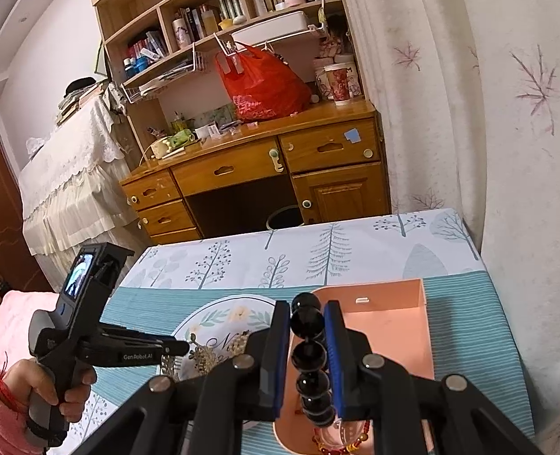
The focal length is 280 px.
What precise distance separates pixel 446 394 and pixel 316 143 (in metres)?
0.91

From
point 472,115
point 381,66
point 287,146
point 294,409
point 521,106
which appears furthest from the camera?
point 287,146

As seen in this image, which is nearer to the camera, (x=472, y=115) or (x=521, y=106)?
(x=521, y=106)

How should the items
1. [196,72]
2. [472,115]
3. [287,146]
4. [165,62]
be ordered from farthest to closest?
[196,72] > [165,62] > [287,146] > [472,115]

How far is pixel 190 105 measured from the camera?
1.41 metres

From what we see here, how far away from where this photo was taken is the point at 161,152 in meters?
1.17

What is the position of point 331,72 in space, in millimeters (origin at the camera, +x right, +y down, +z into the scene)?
(185, -598, 920)

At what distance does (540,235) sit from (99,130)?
1.62 metres

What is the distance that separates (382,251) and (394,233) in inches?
1.65

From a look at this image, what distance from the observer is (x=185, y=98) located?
1392 millimetres

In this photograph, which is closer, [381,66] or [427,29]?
[427,29]

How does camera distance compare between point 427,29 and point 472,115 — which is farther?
point 427,29

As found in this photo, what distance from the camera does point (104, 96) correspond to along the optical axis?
109.7cm

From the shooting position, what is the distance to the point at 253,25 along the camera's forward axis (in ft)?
2.87

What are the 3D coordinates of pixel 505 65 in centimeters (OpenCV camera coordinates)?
(16.5, -12.7, 12.6)

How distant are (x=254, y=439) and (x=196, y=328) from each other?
18.4 centimetres

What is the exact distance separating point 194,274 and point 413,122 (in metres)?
0.53

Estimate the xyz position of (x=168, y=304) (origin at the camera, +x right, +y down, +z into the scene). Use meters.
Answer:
(-0.186, 0.125, 0.416)

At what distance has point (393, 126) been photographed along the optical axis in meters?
0.53

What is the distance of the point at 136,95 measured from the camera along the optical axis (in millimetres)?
1090

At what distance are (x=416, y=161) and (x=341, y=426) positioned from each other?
1.785ft

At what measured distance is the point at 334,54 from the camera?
3.460 ft

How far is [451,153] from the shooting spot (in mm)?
481
